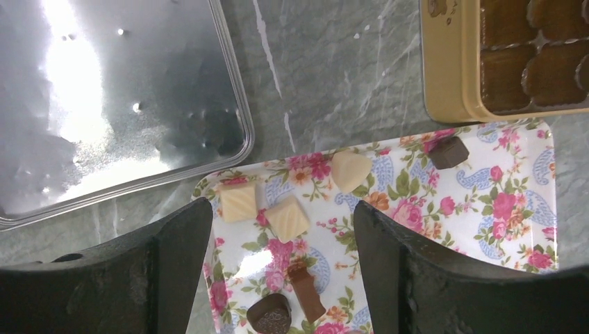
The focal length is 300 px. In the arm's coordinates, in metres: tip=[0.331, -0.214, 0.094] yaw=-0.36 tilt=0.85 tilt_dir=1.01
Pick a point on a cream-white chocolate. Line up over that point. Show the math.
Cream-white chocolate: at (287, 218)
Spot straight below the gripper: (263, 186)
Error right in the picture ≈ 0.016 m
Error up in the picture ≈ -0.023 m
Picture right, in the arm's axes = (cos(yaw), sin(yaw)) = (cos(-0.36), sin(-0.36)) = (0.936, -0.352)
Picture up, in the arm's axes = (-sin(yaw), cos(yaw)) = (0.352, 0.936)
Move = error right × picture right + error up × picture up = 0.016 × (0.936, -0.352) + (-0.023) × (0.352, 0.936) = (0.007, -0.027) m
New position = tip + move = (0.331, -0.214) + (0.007, -0.027) = (0.338, -0.241) m
Length of the move = √(0.007² + (-0.027)²) = 0.028 m
Lined up before moving (within 0.02 m)? 0.028 ≥ 0.02, so no
